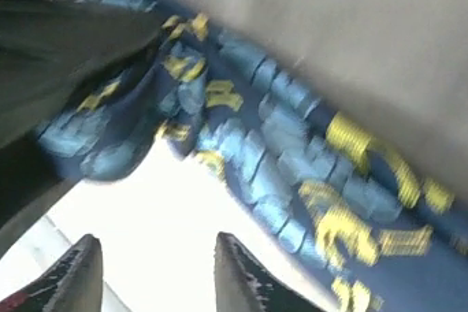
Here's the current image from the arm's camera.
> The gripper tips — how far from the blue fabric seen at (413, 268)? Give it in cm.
approximately 6.5 centimetres
